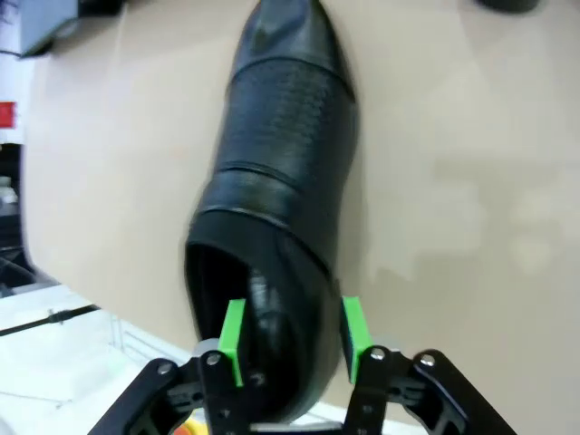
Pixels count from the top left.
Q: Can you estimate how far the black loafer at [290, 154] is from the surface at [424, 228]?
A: I'd say 96 millimetres.
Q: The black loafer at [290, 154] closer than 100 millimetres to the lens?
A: No
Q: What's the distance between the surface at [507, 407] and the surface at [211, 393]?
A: Roughly 207 millimetres in a straight line.
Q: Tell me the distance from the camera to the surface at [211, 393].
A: About 92 millimetres.
